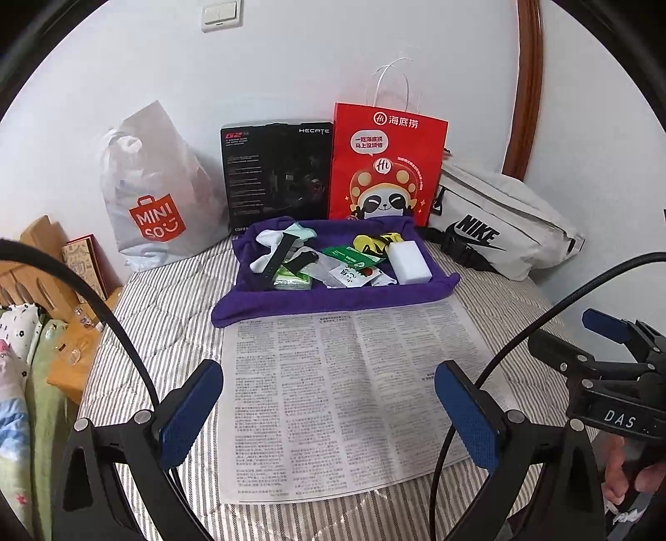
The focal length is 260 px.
(1) Range to point 202,222?
Solution: Its depth is about 17.3 inches.
(2) Pick the nearer of point 386,467 and point 420,103.
Solution: Should be point 386,467.
(3) In the actual world, point 420,103 is how far from point 241,145?
Solution: About 16.5 inches apart.
(4) closer to camera: point 241,145 or point 307,175?
Solution: Point 241,145 is closest.
